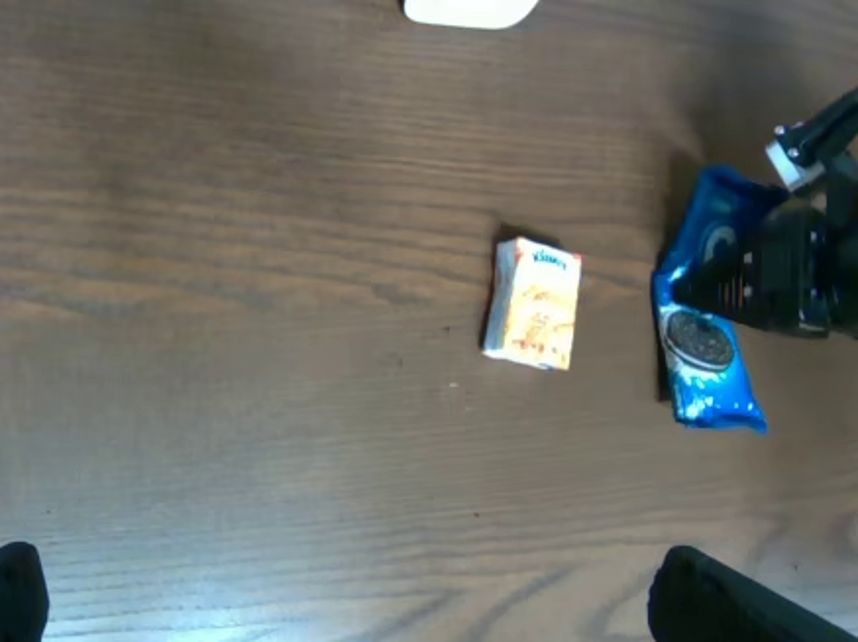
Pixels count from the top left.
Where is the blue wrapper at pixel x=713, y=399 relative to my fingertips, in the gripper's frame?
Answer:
10.2 in right / 6.0 in down / 12.5 in forward
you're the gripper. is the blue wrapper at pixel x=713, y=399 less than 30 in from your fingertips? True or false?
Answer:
True
